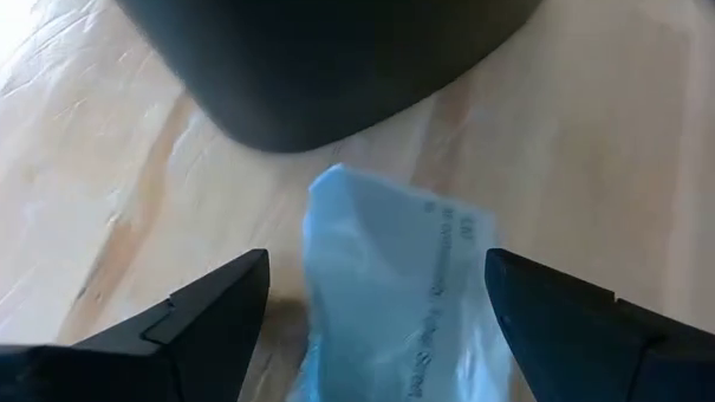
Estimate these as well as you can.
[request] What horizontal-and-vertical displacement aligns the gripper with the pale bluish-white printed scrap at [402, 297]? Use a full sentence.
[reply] To center the pale bluish-white printed scrap at [402, 297] on the tool axis, the gripper moves 0.8cm to the right and 0.9cm down.
